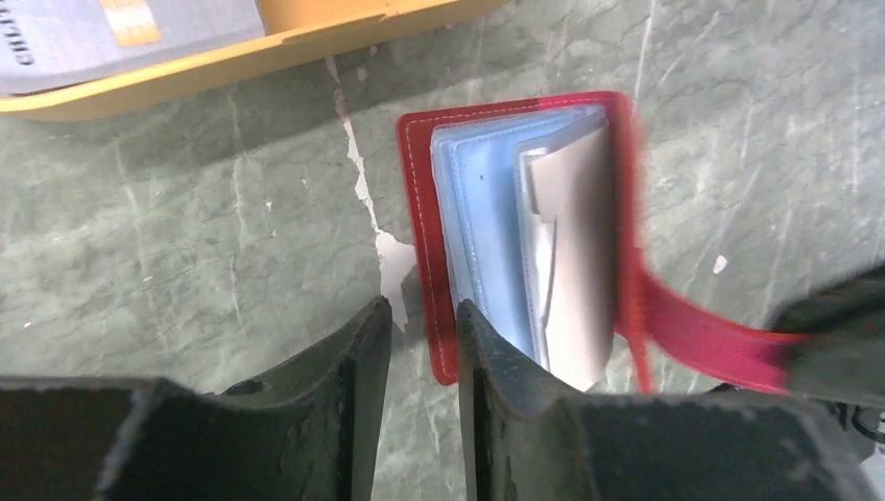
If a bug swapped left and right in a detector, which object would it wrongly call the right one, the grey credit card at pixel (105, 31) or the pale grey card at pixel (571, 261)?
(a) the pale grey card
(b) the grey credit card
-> (b) the grey credit card
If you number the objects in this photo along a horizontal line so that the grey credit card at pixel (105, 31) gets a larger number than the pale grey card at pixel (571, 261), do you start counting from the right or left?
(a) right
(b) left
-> (a) right
